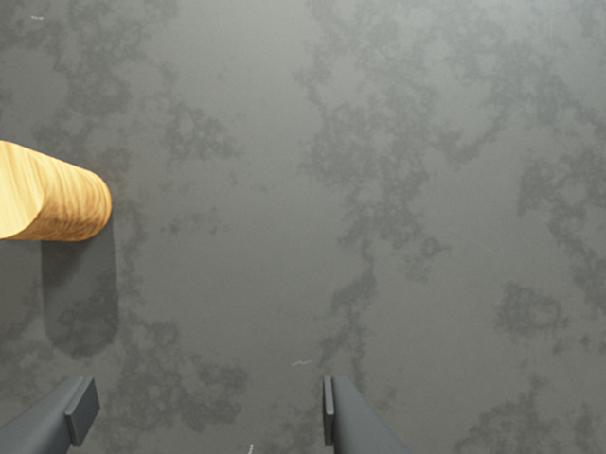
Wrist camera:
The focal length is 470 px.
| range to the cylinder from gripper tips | 8.8 cm |
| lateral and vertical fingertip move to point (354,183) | 5.6 cm to the right, 3.9 cm up |
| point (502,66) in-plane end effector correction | 12.8 cm to the right, 9.0 cm up |
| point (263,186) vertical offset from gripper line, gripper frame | 3.8 cm up |
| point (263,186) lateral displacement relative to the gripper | 1.2 cm to the right |
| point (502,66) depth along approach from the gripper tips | 12.0 cm |
